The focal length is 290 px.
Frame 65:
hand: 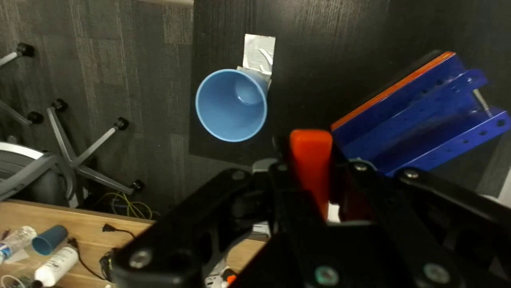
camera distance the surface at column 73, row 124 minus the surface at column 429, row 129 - 133.9 cm
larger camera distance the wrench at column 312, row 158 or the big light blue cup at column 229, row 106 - The big light blue cup
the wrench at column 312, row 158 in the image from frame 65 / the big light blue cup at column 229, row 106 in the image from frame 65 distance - 35.9 cm
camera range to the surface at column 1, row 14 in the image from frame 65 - 162.1 cm
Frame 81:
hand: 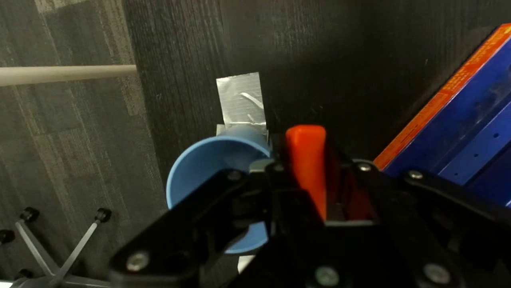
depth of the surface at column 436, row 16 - 31.6 cm
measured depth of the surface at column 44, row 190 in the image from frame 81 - 150.3 cm
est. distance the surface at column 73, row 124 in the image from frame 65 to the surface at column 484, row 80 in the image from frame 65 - 198.2 cm
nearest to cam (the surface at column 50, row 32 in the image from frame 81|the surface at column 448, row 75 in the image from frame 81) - The surface at column 448, row 75 in the image from frame 81
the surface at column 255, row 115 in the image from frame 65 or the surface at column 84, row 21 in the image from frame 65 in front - The surface at column 255, row 115 in the image from frame 65
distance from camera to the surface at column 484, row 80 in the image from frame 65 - 38.8 cm
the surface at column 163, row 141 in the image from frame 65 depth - 167.3 cm
